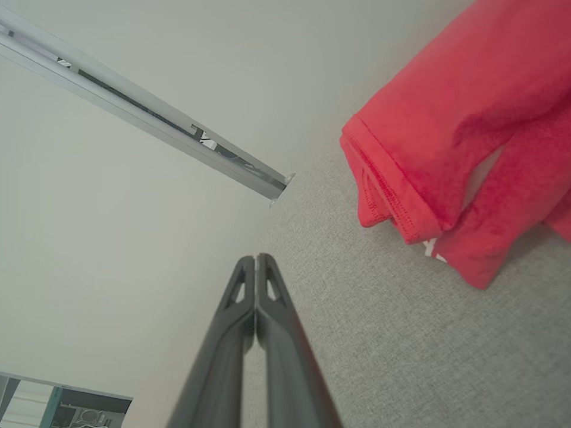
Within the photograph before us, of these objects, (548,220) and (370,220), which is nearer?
(548,220)

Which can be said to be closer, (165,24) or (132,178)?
(165,24)

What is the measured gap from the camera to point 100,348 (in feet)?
2.918

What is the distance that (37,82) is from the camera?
0.550 meters

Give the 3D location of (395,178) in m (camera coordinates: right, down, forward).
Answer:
(0.070, -0.023, 0.198)

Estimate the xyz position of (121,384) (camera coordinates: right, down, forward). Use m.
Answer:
(-0.613, 0.638, 0.987)

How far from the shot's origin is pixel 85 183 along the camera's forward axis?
65.5 cm

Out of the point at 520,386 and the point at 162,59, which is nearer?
the point at 520,386

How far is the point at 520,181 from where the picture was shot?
14.5 centimetres

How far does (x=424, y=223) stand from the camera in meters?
0.167

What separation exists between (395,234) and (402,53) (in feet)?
0.769

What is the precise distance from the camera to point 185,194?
0.718 metres

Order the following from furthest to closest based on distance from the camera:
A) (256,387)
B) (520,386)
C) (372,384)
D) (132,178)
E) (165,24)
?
(132,178) > (165,24) > (256,387) > (372,384) > (520,386)

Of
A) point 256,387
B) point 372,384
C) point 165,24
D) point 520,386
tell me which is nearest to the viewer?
point 520,386

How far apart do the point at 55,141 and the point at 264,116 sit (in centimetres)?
46.8

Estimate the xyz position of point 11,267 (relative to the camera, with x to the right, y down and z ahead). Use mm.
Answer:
(-745, 142, 702)

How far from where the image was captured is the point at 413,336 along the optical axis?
18.6cm

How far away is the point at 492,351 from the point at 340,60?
24.87 inches

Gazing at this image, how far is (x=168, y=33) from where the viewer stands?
56.7 centimetres

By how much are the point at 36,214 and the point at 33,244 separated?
0.093 metres

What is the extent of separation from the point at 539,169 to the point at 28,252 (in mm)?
975

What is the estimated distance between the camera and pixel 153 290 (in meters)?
0.828

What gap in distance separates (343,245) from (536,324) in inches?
5.75
